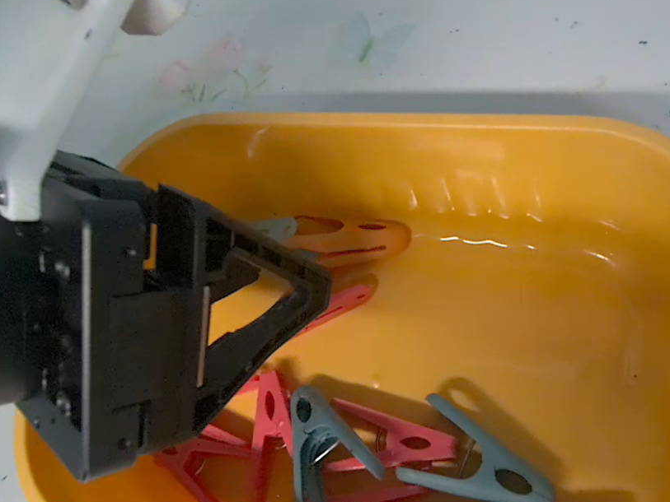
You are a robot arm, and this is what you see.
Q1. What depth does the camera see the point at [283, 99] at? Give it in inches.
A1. 13.3 inches

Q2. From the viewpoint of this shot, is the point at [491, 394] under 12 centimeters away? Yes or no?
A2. no

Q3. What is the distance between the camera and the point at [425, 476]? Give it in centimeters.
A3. 20.7 centimeters

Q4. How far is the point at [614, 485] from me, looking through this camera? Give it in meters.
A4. 0.195 meters

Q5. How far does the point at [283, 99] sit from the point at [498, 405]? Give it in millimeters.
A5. 207 millimeters

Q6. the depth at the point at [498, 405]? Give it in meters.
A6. 0.221 meters

